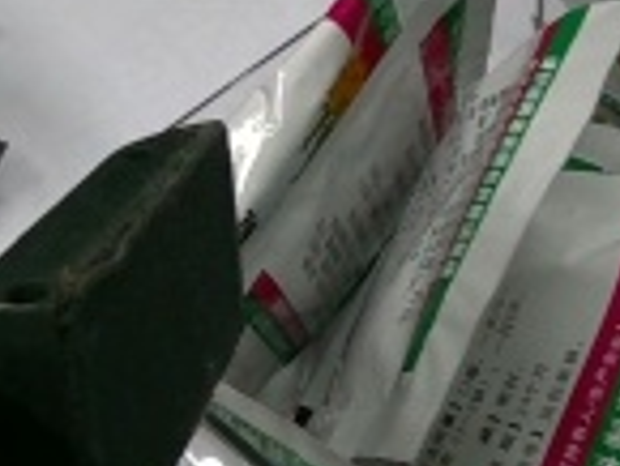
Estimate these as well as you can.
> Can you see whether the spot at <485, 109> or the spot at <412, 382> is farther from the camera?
spot at <485, 109>
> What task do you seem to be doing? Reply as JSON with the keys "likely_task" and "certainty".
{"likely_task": "picking up or sorting printed packets", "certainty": "low"}
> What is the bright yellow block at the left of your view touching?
The block there is dark, nearly black, not yellow.
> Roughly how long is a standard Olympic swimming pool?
50 metres
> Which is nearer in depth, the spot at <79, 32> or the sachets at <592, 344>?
sachets at <592, 344>
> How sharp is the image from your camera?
It's blurry and low in resolution, so the small print can't be read clearly.
